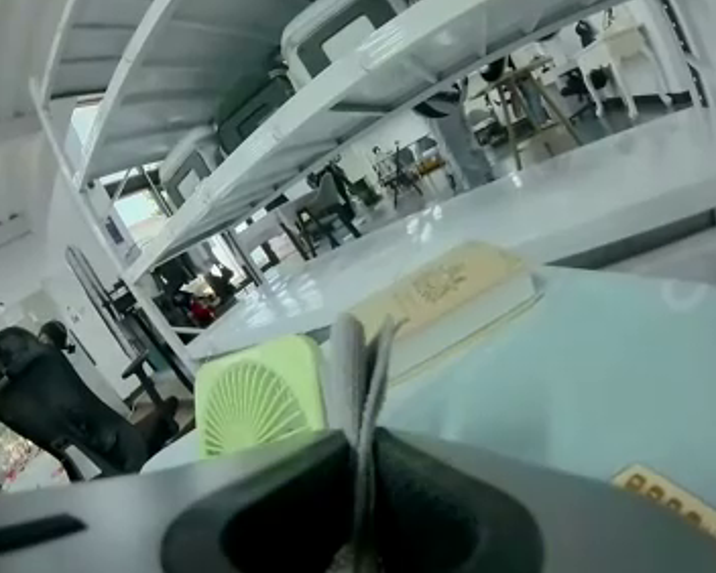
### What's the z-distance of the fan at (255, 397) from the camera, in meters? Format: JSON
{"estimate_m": 0.180}

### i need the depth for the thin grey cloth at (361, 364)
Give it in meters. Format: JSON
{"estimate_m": 0.106}

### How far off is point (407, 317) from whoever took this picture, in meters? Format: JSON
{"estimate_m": 0.315}

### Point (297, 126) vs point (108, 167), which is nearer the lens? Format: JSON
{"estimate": "point (297, 126)"}

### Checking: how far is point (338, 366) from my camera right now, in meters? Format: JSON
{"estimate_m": 0.106}

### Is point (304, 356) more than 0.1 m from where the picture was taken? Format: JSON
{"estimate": true}

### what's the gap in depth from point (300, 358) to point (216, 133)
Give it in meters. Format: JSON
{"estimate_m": 0.622}

